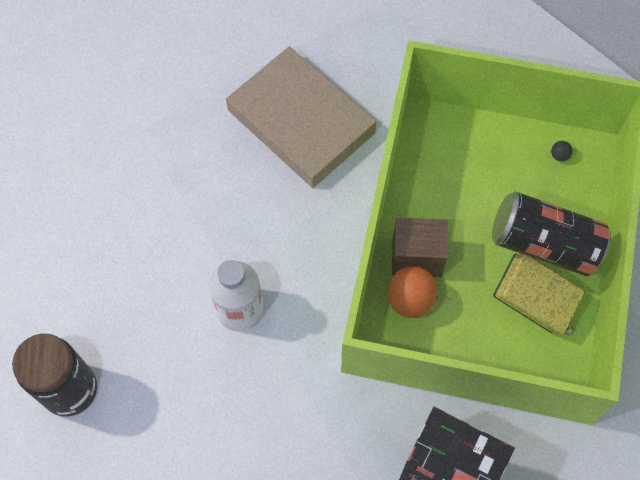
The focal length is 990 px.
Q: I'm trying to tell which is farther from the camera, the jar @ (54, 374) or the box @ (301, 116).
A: The box
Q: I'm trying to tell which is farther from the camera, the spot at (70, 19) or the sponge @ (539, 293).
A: The spot at (70, 19)
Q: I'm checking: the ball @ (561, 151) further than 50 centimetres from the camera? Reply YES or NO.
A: YES
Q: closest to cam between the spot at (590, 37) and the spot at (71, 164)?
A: The spot at (71, 164)
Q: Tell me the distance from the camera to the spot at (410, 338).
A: Approx. 120 centimetres
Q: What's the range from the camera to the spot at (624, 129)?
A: Approx. 127 centimetres
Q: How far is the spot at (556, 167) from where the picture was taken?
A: Approx. 129 centimetres
